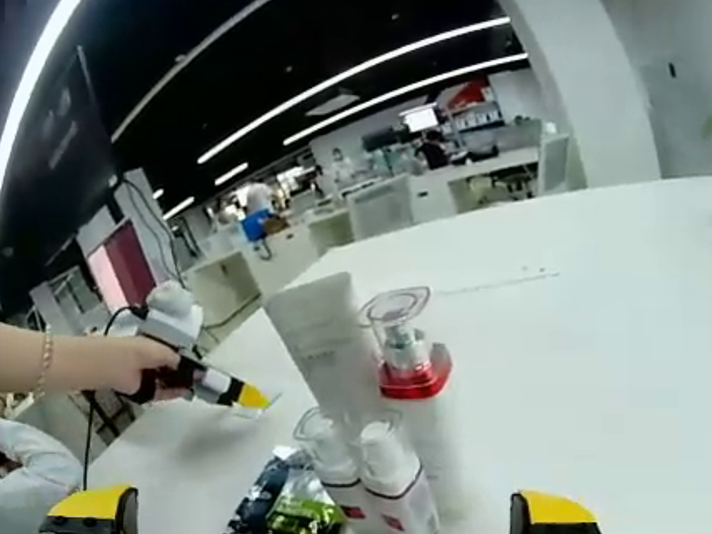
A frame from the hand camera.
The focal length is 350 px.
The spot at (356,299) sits 7.7 inches from the camera.
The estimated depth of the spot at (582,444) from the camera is 8.4 inches.
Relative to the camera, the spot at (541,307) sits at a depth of 16.9 inches.
